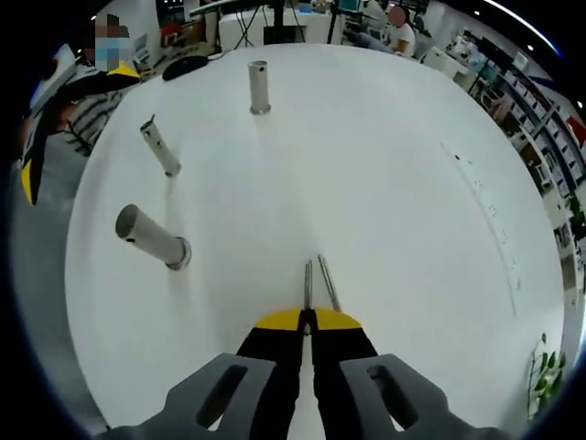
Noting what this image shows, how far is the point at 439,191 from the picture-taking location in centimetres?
17.5

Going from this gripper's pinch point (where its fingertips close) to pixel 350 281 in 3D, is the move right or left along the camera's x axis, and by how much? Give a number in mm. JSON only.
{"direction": "right", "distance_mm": 30}

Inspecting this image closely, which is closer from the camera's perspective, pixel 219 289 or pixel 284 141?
pixel 219 289

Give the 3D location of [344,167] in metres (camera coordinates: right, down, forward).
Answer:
(0.040, -0.053, 0.173)

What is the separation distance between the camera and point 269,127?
0.619ft

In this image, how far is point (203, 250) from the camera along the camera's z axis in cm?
13.2

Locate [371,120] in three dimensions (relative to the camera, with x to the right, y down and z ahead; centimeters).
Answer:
(8.8, -13.2, 21.1)

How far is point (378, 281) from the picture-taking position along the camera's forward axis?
0.437 ft

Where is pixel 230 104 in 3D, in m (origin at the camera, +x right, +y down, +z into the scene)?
(-0.094, -0.155, 0.206)

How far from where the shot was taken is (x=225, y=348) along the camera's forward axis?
10.6 centimetres

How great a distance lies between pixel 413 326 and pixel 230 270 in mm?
147

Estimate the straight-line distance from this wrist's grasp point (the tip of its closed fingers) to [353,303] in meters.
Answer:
0.033

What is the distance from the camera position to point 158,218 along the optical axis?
0.139 meters

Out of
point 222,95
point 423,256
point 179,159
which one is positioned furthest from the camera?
point 222,95

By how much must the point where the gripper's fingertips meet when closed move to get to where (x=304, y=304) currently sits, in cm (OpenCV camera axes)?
(-0.3, -0.7, -0.2)

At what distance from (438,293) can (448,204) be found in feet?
0.329

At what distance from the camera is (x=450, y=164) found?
0.653 ft

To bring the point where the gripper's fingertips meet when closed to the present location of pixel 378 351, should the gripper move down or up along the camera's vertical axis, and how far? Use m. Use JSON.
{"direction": "down", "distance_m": 0.031}

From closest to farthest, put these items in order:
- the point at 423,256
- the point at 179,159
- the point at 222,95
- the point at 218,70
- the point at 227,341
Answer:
the point at 227,341, the point at 423,256, the point at 179,159, the point at 222,95, the point at 218,70

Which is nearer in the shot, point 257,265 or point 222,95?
point 257,265

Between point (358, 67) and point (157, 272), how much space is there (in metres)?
0.476

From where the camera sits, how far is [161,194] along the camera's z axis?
0.148 m

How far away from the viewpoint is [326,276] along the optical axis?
133mm

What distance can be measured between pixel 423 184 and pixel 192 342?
0.835 feet

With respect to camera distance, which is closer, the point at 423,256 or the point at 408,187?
the point at 423,256

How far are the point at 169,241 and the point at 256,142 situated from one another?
125 mm

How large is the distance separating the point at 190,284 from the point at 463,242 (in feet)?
0.841
